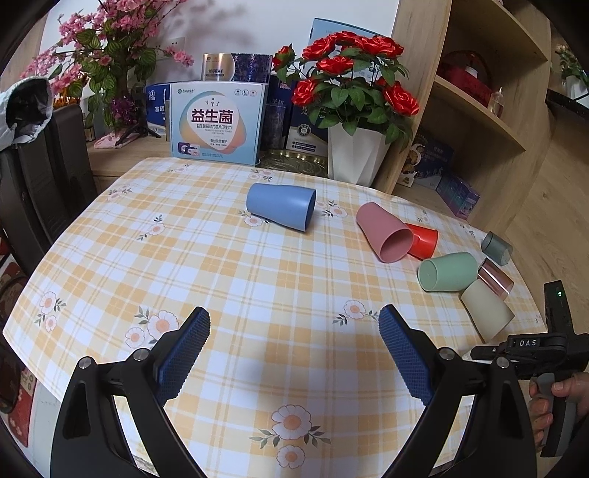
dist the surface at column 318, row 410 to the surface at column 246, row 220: 12.2 inches.
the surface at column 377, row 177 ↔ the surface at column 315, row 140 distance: 11.2 inches.
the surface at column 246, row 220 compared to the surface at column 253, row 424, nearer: The surface at column 253, row 424.
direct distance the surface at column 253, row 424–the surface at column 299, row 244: 10.6 inches.
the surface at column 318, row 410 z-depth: 7.3 inches.
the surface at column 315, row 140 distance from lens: 28.8 inches.
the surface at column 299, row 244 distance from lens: 14.4 inches.
